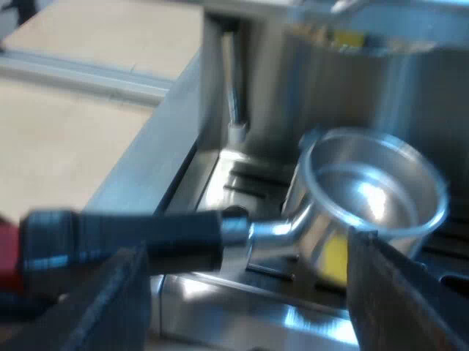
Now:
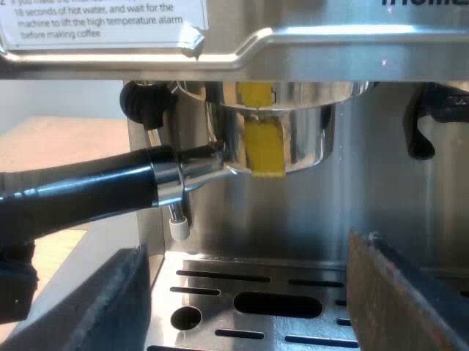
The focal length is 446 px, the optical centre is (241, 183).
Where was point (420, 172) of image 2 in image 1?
out of view
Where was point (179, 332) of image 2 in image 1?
hidden
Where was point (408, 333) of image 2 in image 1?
on the gripper
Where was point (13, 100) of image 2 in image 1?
out of view
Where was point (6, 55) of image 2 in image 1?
out of view
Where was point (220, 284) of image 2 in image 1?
[268, 189]
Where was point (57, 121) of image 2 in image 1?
out of view
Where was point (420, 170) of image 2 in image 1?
out of view
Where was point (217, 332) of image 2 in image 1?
hidden
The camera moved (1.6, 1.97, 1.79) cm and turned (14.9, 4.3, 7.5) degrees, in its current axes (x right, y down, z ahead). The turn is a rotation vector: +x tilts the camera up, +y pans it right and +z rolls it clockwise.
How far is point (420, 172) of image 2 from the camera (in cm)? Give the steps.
Same point in image 1: out of view, so can't triangulate
Depth ≈ 28.7 cm
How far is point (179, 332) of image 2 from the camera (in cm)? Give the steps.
Same point in image 1: hidden, so can't triangulate
Depth ≈ 27.1 cm
